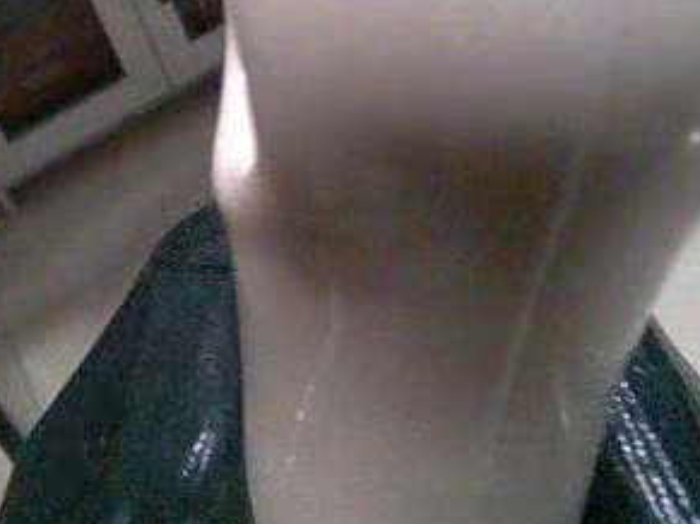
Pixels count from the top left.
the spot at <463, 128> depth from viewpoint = 5.2 cm
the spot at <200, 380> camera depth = 6.2 cm
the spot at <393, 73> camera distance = 5.1 cm
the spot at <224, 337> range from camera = 6.3 cm
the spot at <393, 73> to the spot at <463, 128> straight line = 0.5 cm
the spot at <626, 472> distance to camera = 6.4 cm
